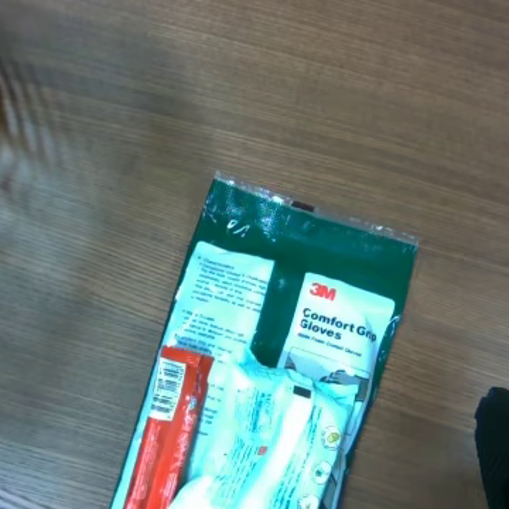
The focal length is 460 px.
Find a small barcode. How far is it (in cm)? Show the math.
Pixel: (170, 373)
Opposite edges: (161, 418), (173, 361)
Size in pixels = sqrt((173 - 161)^2 + (418 - 361)^2) = 58 px
Physical size: about 3.2 cm
Depth = focal length * physical size / size in pixels = 460 * 3.2 / 58 = 25.4 cm
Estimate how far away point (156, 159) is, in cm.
30.9
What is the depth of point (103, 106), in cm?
31.4
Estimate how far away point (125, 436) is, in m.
0.279
